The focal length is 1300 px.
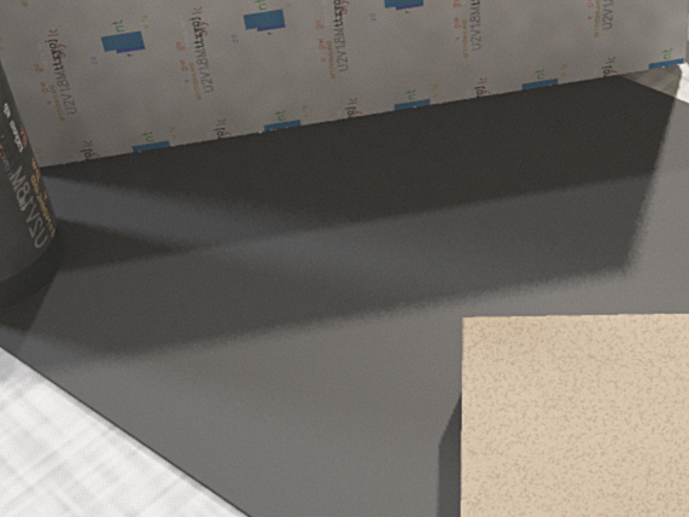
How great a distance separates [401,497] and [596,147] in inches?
7.91

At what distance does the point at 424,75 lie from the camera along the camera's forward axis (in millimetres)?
597

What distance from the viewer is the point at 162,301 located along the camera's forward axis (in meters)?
0.538

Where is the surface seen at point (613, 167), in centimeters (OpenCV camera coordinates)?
(11.8, -4.0, 56.8)

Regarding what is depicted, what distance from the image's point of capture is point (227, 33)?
1.861 ft

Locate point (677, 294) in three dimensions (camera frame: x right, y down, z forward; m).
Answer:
(0.132, 0.014, 0.512)

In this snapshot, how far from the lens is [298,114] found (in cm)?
60.3

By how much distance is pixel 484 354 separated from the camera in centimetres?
45.3

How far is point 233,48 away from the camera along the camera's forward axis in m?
0.573

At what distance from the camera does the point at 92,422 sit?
0.501 metres

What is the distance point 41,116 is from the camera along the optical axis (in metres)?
0.585

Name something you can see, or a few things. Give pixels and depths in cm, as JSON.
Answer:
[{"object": "box", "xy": [623, 445], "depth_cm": 42.0}]
